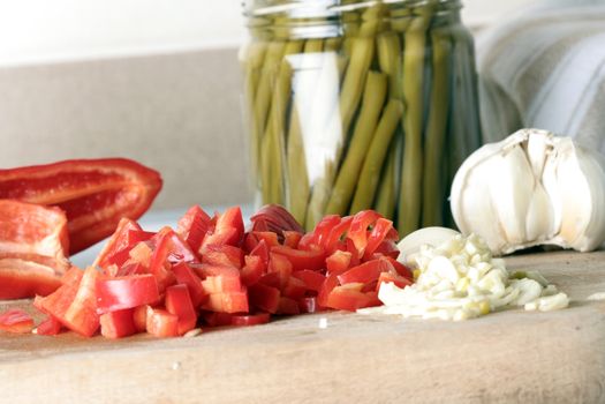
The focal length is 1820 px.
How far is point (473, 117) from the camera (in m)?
0.726
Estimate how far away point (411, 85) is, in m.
0.695
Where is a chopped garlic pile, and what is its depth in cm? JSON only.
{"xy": [464, 285], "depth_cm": 57.2}
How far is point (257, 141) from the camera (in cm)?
72.5
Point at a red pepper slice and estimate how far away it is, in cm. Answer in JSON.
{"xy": [74, 304], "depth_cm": 57.8}
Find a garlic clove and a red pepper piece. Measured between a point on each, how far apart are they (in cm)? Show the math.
Garlic clove: at (423, 240), depth ≈ 64.6 cm
Red pepper piece: at (126, 292), depth ≈ 56.4 cm
Offset in the image plane ≈ 9.8 cm
Depth offset = 64.6 - 56.4 = 8.2 cm
Straight-line distance = sqrt(offset in the image plane^2 + depth offset^2) = sqrt(9.8^2 + 8.2^2) = 12.8 cm
